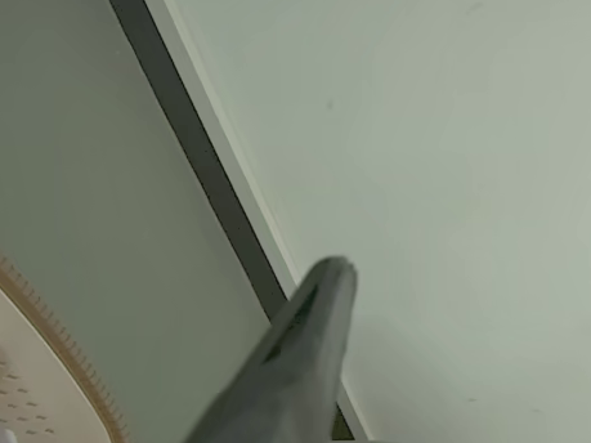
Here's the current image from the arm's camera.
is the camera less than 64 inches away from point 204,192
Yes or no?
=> yes
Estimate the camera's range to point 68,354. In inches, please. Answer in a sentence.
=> From where the picture was taken, point 68,354 is about 17.8 inches away.
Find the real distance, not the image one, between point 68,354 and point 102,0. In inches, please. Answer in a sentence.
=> The Euclidean distance from point 68,354 to point 102,0 measures 16.6 inches.
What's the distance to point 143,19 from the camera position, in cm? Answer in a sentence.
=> The camera sees point 143,19 at a depth of 72.6 centimetres.
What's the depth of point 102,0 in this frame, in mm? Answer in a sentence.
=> The camera sees point 102,0 at a depth of 725 millimetres.
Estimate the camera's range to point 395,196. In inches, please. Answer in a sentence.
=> The camera sees point 395,196 at a depth of 29.3 inches.
